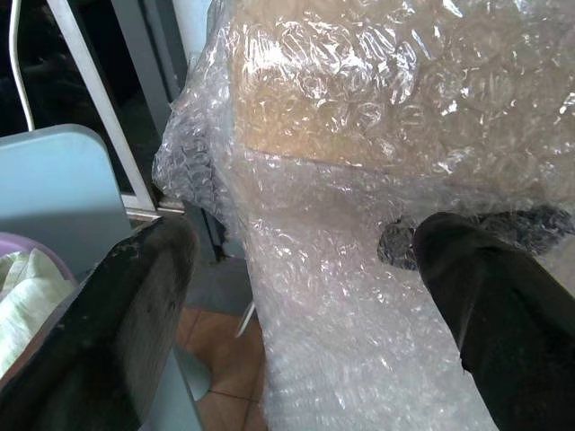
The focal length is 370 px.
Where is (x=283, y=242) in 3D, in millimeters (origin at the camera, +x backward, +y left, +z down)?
(-141, 3, 11)

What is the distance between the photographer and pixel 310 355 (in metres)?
0.178

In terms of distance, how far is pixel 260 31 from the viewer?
0.103 m

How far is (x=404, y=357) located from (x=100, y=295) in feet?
0.423

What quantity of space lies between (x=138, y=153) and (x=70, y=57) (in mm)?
248

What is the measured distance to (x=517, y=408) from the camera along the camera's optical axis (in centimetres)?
6.4

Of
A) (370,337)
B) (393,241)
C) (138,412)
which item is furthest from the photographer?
(370,337)

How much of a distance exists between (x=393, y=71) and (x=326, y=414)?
186 millimetres

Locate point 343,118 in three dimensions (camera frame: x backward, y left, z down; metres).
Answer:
(-0.104, -0.015, -0.027)

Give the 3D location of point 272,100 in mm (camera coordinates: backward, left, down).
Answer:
(-109, 5, -34)

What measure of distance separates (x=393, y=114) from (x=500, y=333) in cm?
5.9

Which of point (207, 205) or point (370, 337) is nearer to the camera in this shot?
point (370, 337)

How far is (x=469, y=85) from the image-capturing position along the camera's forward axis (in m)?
0.088

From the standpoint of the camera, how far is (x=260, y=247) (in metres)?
0.152

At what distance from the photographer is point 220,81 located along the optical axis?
0.118m

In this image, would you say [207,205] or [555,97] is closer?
[555,97]

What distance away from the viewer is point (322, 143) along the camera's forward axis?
110 millimetres

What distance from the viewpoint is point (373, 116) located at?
0.100 m

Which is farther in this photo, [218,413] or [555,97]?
[218,413]

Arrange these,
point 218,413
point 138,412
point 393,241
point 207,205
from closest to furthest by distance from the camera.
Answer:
1. point 138,412
2. point 393,241
3. point 207,205
4. point 218,413

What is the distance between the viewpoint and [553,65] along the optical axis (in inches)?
3.21

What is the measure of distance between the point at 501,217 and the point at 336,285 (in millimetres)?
63
